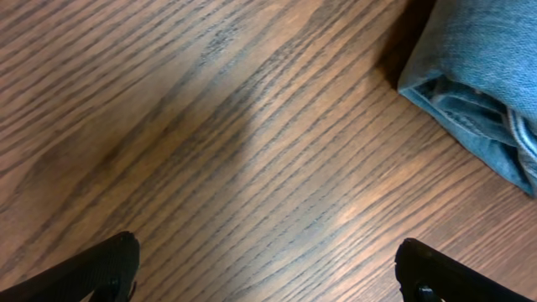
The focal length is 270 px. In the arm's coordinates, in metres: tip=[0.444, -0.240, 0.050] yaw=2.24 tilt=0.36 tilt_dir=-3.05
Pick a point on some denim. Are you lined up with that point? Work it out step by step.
Denim: pixel (468, 79)
Going straight down, the gripper lands at: (247, 199)
Error right in the picture ~ 0.078 m
Error up in the picture ~ 0.060 m
Picture right, in the arm's axes = (cos(yaw), sin(yaw)) = (cos(2.24), sin(2.24)) = (-0.620, 0.784)
Picture up, in the arm's axes = (-sin(yaw), cos(yaw)) = (-0.784, -0.620)
Move = error right * picture right + error up * picture up = 0.078 * (-0.620, 0.784) + 0.060 * (-0.784, -0.620) = (-0.095, 0.024) m
New position = tip + move = (0.444, -0.240) + (-0.095, 0.024) = (0.349, -0.216) m
Distance to move = sqrt((-0.095)**2 + 0.024**2) = 0.098 m
Lined up (within 0.02 m)? 0.098 >= 0.02, so no
